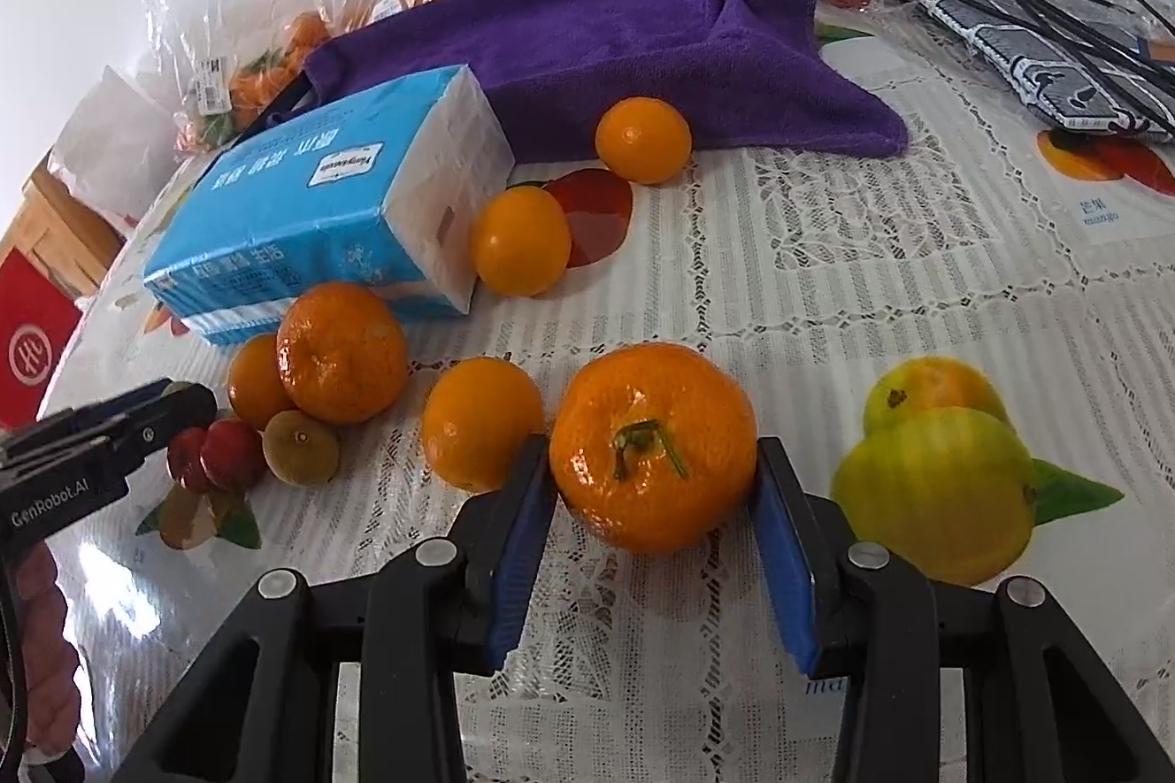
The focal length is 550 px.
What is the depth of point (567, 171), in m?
0.215
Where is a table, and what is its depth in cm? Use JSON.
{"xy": [907, 287], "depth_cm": 14.9}
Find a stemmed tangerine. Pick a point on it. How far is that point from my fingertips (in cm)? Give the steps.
Where the fingertips would meet: at (655, 463), depth: about 12.9 cm
Stemmed tangerine: at (656, 409), depth: about 10.1 cm
Ahead = object depth - fingertip depth = 10.1 - 12.9 = -2.8 cm
Right of the fingertips: about 0.0 cm
Down from the fingertips: about -1.8 cm
Total distance = sqrt(ahead^2 + right^2 + down^2) = sqrt((-2.8)^2 + 0.0^2 + (-1.8)^2) = 3.3 cm
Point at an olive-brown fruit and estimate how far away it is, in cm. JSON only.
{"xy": [301, 445], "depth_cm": 13.4}
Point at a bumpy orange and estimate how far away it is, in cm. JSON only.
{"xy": [341, 351], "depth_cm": 13.5}
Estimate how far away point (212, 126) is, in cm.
37.3
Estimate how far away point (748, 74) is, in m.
0.186
